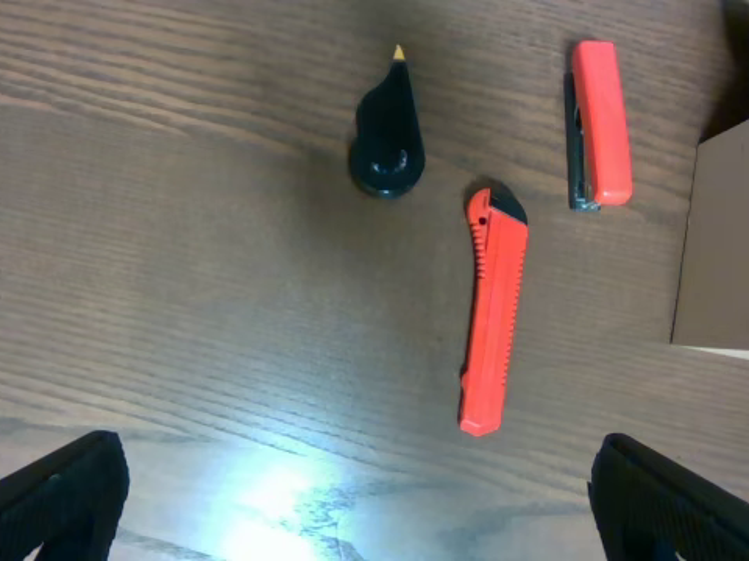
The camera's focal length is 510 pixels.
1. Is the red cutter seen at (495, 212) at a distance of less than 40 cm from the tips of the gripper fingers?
yes
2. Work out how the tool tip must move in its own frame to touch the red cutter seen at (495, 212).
8.5 cm to the right / 2.5 cm down / 22.3 cm forward
